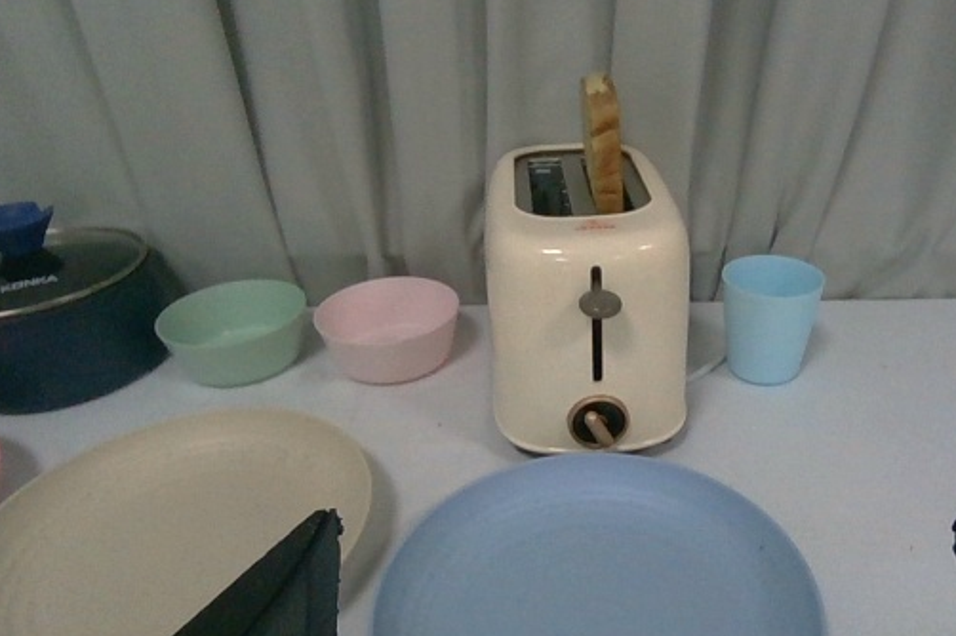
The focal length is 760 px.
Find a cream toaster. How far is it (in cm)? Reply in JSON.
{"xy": [587, 286], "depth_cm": 44.6}
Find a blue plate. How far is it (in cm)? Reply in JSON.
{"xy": [600, 621], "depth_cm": 39.8}
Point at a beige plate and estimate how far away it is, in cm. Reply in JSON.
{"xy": [101, 558], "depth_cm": 44.6}
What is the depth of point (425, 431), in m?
0.555
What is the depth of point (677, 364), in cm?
49.6
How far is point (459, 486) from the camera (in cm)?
50.3
